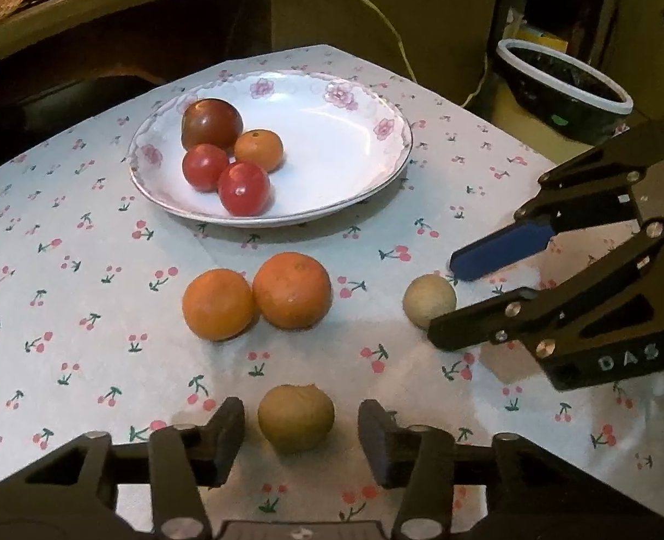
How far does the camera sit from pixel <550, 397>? 16.9 cm
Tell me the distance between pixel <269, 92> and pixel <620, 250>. 27.4 cm
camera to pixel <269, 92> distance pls 30.2 cm
